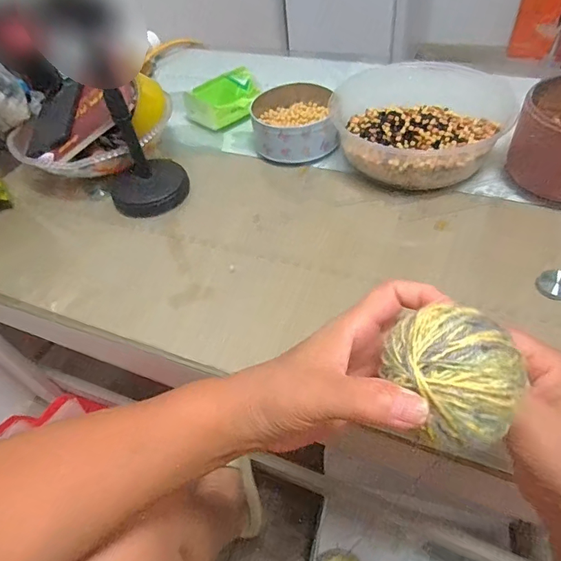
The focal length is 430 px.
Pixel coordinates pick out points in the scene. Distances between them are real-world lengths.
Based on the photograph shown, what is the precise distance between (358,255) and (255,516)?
1.468 feet

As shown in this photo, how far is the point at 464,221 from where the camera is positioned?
52.4cm

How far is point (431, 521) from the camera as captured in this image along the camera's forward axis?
29.24 inches

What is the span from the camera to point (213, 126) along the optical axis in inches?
27.30

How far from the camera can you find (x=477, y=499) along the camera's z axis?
723mm

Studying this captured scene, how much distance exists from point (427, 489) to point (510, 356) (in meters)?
0.678

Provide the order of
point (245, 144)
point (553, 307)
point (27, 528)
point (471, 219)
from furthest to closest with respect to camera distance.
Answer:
point (245, 144) → point (471, 219) → point (553, 307) → point (27, 528)

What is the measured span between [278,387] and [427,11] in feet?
6.592

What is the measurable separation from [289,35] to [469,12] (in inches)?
29.20

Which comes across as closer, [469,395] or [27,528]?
[469,395]

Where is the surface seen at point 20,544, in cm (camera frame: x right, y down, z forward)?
(-13.8, 14.0, 22.8)

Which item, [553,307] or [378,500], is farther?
[378,500]

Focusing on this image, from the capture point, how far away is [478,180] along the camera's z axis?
0.563 metres

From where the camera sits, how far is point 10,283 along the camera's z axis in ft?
2.147

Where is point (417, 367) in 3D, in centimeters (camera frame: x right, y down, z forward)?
(6.5, 4.1, 19.9)

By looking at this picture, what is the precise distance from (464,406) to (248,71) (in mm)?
685

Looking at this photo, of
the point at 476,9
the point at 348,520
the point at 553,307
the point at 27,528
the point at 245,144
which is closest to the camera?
the point at 27,528

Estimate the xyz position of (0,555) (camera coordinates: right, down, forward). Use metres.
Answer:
(-0.147, 0.144, 0.225)

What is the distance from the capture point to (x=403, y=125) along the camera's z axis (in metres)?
0.612

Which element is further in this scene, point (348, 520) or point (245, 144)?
point (348, 520)

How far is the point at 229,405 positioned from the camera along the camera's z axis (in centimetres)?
24.8

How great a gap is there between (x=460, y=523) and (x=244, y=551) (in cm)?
39.1

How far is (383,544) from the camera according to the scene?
0.750 meters
